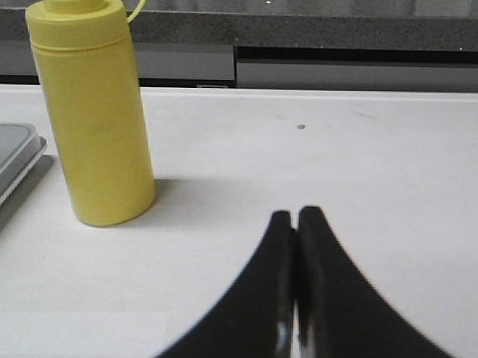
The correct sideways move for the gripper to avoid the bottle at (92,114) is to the right.
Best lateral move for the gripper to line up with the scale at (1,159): left.
